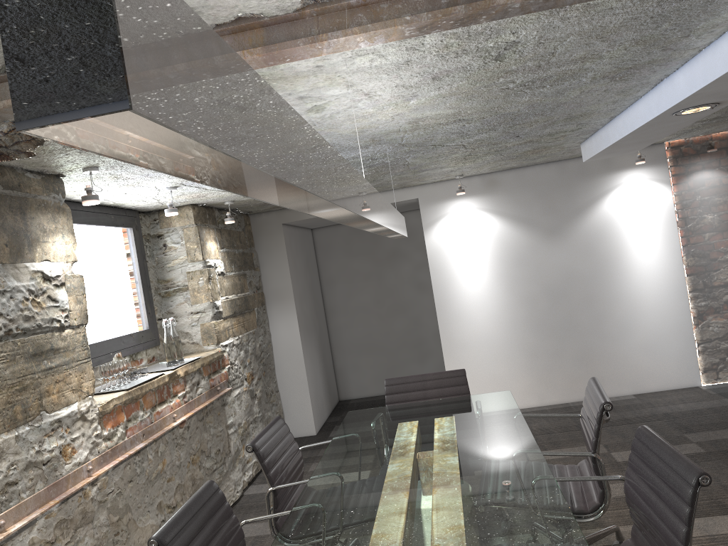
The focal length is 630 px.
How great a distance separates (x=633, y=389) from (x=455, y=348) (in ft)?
5.25

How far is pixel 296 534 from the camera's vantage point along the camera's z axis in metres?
1.99

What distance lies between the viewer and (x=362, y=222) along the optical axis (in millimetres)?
1697

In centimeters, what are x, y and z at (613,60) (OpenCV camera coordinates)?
(97, -83, 246)

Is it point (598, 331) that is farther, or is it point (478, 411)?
point (598, 331)

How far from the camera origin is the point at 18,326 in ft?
8.19

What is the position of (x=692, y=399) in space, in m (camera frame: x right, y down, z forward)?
(2.68, 1.04, 5.14)

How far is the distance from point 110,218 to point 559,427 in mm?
3657

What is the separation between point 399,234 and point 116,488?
5.92 ft

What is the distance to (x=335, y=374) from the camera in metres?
7.28

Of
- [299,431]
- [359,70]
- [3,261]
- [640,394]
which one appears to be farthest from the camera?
[299,431]

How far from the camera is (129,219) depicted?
14.2 ft

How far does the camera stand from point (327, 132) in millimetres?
2935

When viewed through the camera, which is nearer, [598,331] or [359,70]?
[359,70]

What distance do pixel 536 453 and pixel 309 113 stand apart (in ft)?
5.21

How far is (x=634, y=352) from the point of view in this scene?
18.3ft

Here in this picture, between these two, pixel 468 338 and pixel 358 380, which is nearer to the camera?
pixel 468 338

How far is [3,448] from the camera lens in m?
2.32

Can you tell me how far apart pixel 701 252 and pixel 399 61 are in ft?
13.2

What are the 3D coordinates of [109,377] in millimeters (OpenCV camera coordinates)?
(-1318, 539, 3260)

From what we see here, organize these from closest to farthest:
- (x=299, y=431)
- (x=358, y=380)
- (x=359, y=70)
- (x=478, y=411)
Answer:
(x=359, y=70) → (x=478, y=411) → (x=299, y=431) → (x=358, y=380)

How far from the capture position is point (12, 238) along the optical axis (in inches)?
101

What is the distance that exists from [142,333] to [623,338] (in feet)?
13.2
